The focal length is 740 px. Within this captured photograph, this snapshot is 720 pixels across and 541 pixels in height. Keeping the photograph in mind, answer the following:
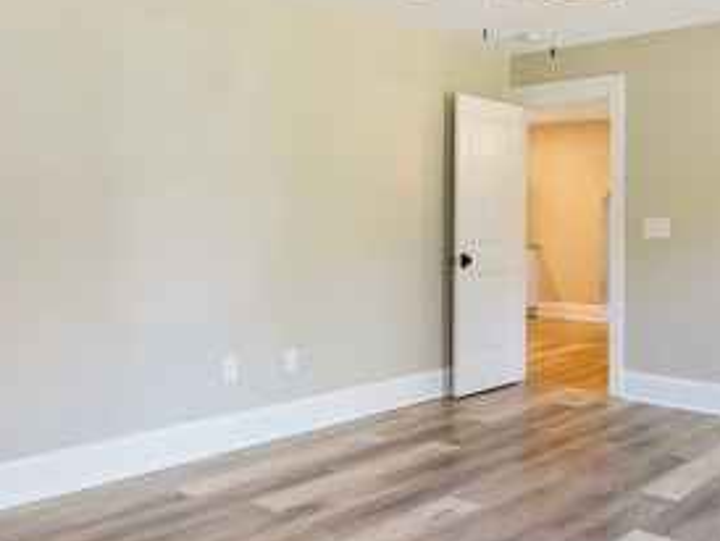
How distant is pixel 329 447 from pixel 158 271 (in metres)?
1.30

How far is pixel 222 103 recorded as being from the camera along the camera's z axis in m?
3.96

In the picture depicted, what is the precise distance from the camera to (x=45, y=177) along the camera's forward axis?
339 centimetres

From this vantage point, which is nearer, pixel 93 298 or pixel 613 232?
pixel 93 298

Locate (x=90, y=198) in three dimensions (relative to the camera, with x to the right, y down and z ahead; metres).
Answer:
(-1.20, -0.34, 3.52)

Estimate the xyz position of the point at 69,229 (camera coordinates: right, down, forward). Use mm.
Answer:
(-1273, -193, 3477)

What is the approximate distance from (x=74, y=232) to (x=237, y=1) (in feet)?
4.90

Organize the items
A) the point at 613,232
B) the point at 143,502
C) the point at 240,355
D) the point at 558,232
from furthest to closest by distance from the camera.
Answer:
the point at 558,232, the point at 613,232, the point at 240,355, the point at 143,502

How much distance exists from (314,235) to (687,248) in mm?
2426

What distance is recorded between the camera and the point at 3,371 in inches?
131

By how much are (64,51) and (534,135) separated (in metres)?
6.70

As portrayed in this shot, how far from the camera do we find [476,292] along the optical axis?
5277 mm

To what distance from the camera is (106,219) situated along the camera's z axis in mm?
3581

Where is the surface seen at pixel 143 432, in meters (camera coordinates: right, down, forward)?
(-1.02, 0.77, 3.78)

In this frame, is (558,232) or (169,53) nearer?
(169,53)

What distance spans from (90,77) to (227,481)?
196cm

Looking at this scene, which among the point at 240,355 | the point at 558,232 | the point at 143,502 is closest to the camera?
the point at 143,502

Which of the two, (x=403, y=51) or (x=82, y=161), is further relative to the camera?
(x=403, y=51)

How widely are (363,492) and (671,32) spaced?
3.52 metres

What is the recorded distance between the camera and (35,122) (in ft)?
11.0

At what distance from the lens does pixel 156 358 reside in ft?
12.5

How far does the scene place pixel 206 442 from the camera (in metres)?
4.00

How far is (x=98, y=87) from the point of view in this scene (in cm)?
351
